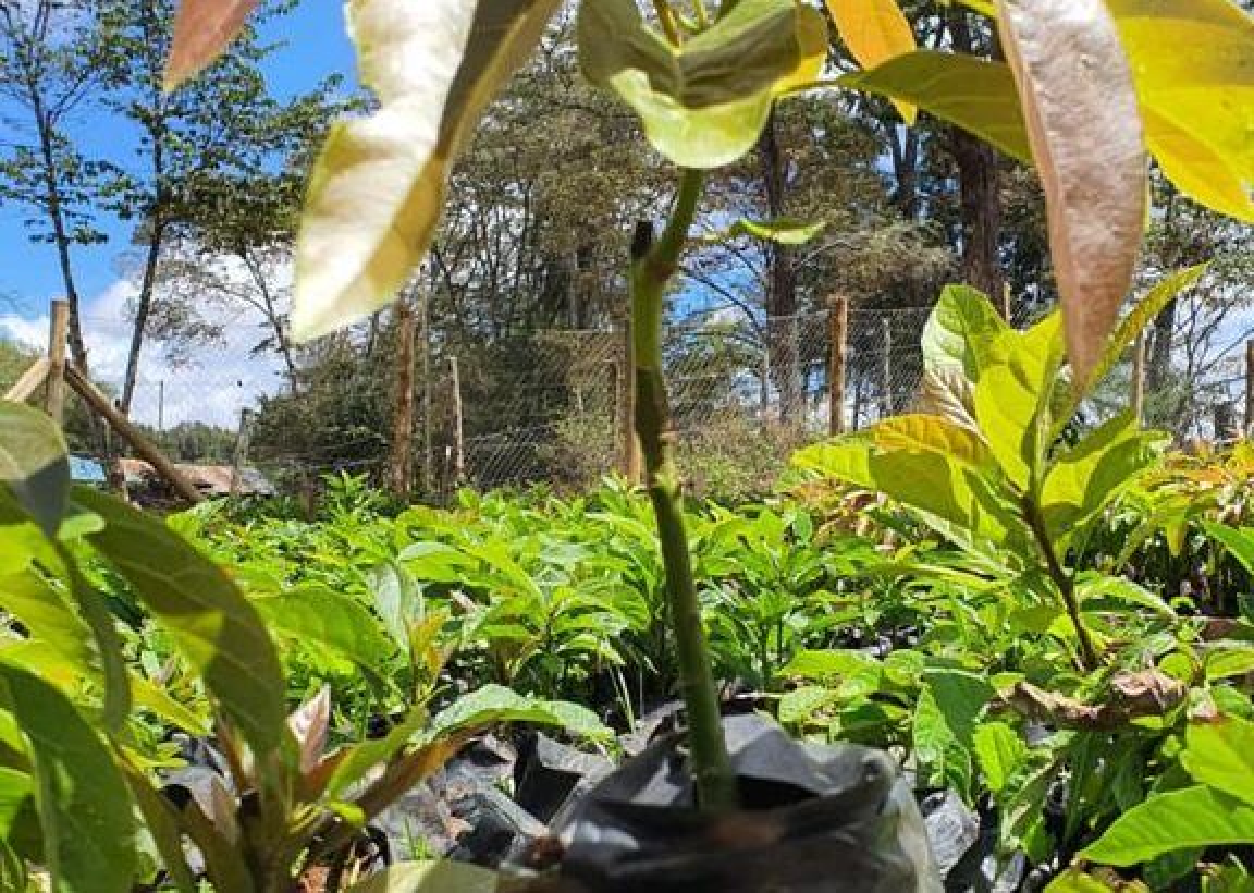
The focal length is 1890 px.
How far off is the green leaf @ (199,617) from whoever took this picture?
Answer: 79.1 cm
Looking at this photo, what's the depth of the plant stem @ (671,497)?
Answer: 79.5 cm
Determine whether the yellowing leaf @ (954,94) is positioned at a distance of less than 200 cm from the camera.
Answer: yes
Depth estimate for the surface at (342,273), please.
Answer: 66.1 cm
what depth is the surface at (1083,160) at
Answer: 67.2 cm
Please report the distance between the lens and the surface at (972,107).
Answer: 83.7 cm
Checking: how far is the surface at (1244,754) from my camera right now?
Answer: 95.5 cm
